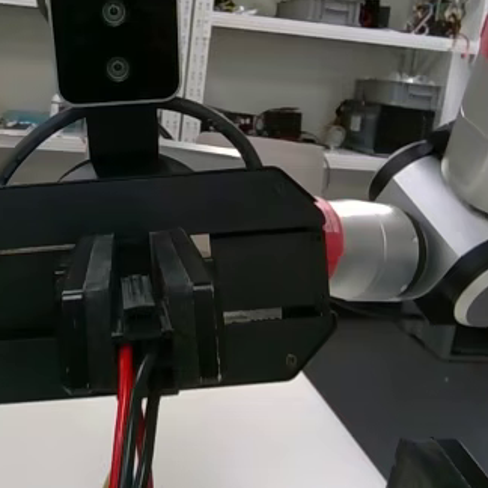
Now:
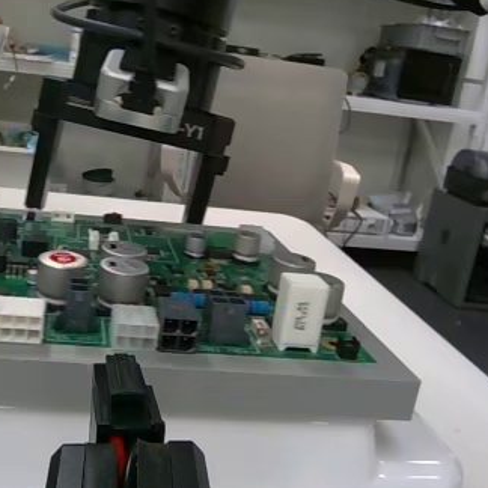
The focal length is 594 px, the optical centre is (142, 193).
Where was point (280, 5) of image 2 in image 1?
[256, 63]
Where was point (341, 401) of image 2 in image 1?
out of view
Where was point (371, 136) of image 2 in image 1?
[351, 186]
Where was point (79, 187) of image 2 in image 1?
hidden
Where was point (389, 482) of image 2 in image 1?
out of view
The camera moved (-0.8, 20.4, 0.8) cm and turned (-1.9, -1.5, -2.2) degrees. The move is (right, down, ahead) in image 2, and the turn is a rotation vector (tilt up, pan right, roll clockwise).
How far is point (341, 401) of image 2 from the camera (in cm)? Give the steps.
Match in image 1: out of view, so can't triangulate
Depth ≈ 19.0 cm
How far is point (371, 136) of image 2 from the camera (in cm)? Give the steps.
Match in image 1: (351, 186)
Lens distortion: small
With the camera's turn undone = (351, 186) rotated by (1.9, 1.5, 2.2) degrees = (369, 175)
Shift in y = 175 - 136 = 39 px
Pixels from centre = 175 - 193 = -18 px
Depth = (focal length · move down - pixels from centre · move ahead) / shift = (594 · 20.4 - (-18) · 0.8) / 39 = (12117.6 - (-14.4)) / 39 = 12132 / 39 = 311.1 cm
